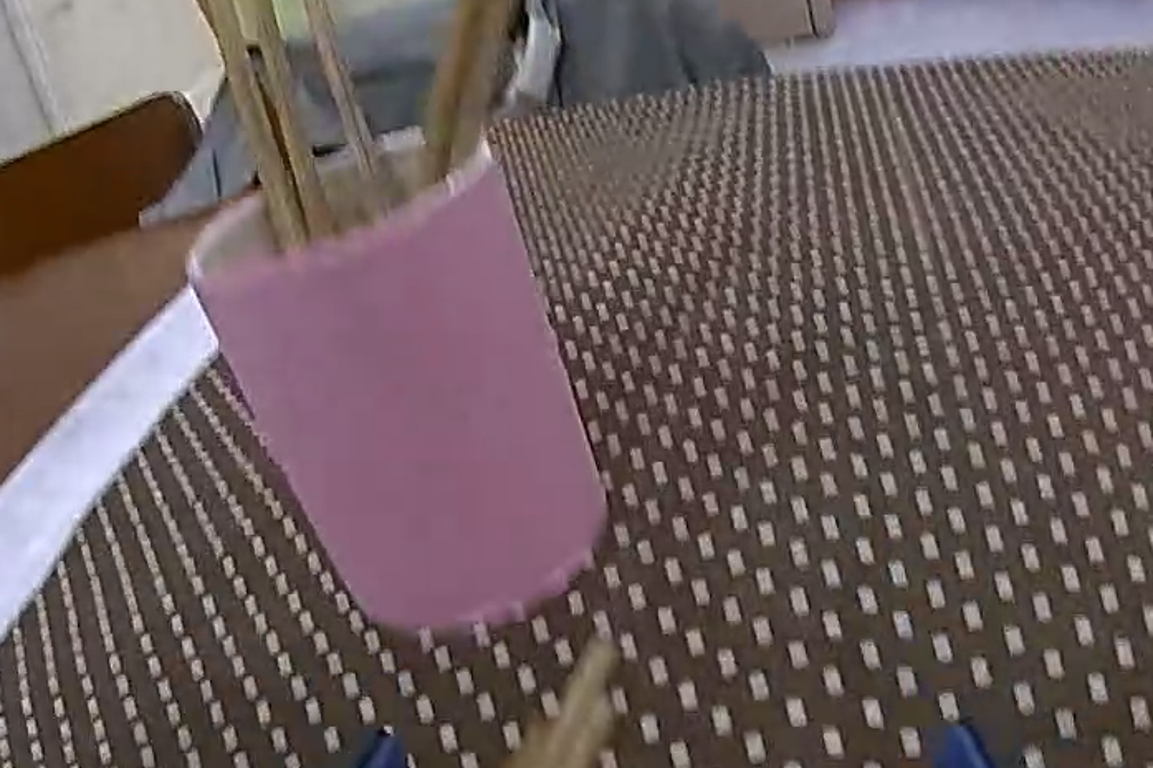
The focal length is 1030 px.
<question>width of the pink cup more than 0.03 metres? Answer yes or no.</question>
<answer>yes</answer>
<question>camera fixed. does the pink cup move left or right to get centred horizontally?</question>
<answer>right</answer>
